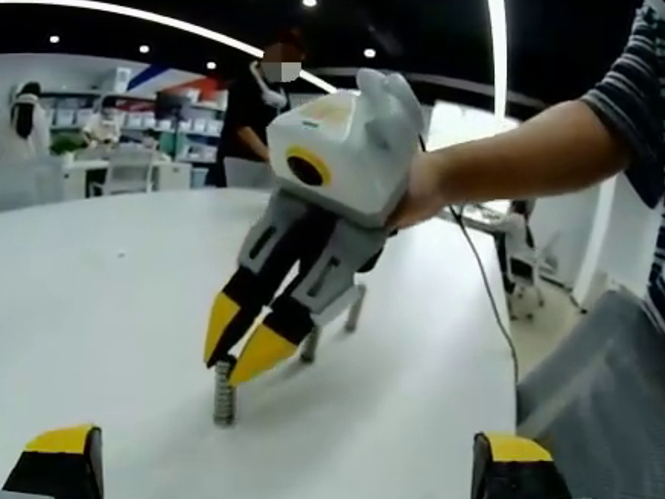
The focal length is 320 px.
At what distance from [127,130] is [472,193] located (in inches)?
196.48

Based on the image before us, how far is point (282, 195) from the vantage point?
212mm

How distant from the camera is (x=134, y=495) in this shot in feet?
0.387

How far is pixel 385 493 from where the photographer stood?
165 millimetres

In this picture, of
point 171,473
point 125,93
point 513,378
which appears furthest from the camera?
point 125,93

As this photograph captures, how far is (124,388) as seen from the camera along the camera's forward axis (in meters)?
0.197

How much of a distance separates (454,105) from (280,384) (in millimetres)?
5410

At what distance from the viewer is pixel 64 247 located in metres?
0.434

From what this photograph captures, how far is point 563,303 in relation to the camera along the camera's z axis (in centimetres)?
381.6

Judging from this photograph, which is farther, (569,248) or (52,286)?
(569,248)

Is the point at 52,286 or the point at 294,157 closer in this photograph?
the point at 294,157

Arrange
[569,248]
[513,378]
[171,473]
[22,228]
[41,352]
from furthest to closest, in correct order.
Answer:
[569,248] → [22,228] → [513,378] → [41,352] → [171,473]

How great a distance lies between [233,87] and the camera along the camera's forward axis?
4.870ft

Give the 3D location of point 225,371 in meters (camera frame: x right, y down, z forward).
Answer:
(-0.067, 0.078, 0.187)

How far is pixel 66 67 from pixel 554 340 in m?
6.767

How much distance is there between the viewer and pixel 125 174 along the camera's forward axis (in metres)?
2.271

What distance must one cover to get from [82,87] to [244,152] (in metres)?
3.914

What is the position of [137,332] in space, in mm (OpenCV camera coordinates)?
(-195, 80, 274)

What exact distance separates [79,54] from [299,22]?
3152 mm

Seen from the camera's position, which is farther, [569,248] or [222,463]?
[569,248]

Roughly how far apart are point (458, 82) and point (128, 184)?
4.458 meters

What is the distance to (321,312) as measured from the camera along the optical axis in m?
0.180

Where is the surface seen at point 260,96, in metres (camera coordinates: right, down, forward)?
(-0.332, -0.767, 1.447)
